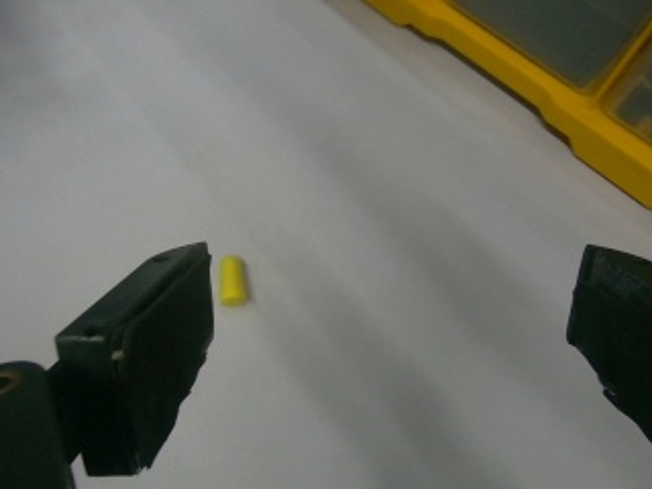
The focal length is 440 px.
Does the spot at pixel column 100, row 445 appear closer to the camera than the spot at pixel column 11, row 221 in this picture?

Yes.

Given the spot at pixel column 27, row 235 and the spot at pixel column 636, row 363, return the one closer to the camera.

spot at pixel column 636, row 363

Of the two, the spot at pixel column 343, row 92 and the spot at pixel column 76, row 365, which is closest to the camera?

spot at pixel column 76, row 365

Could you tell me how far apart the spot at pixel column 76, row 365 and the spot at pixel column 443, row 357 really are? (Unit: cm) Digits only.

17.5

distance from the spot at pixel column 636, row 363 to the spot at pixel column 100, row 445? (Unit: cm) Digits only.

8.8

